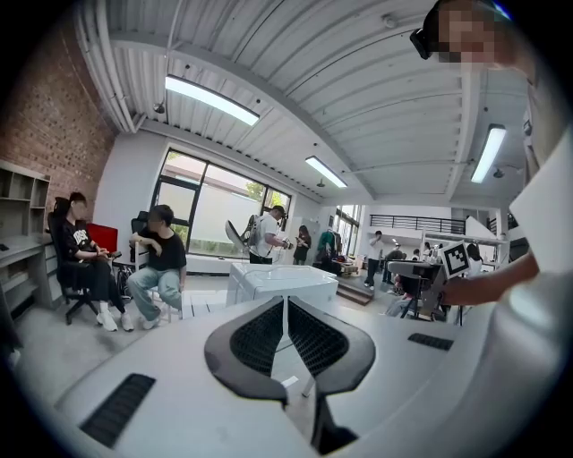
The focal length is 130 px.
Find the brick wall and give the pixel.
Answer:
(46, 115)

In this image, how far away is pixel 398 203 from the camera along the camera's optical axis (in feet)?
9.668

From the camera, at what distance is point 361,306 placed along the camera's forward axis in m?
2.647

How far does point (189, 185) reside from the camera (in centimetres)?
260.0

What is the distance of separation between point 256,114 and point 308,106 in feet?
2.238

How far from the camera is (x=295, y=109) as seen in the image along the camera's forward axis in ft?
4.563

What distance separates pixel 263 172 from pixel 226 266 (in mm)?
2506

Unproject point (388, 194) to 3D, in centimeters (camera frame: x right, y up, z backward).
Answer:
(280.6, 101.2, -316.0)

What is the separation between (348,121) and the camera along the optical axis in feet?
4.769

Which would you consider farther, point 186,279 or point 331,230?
point 331,230

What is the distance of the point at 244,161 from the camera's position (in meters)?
2.947

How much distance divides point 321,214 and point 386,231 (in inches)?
109.37

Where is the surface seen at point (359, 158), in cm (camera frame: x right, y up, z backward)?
(137.4, 136.2, -218.8)

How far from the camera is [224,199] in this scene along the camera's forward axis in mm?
3154

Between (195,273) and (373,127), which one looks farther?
(195,273)

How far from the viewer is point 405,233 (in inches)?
169.72

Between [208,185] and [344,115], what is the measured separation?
3.035 metres

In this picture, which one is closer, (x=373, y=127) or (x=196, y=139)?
(x=373, y=127)
